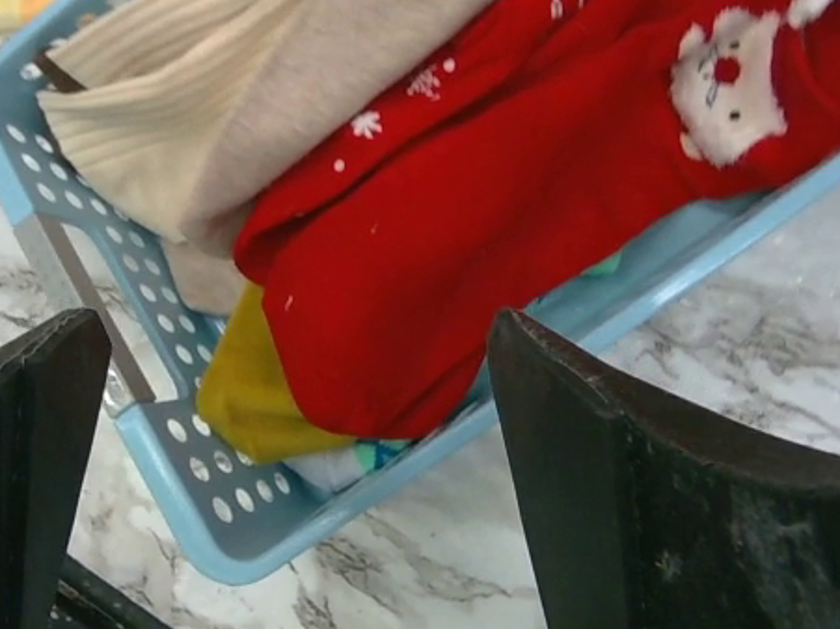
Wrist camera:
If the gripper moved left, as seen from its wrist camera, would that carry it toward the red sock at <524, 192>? no
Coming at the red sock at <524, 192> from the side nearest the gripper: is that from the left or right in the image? left
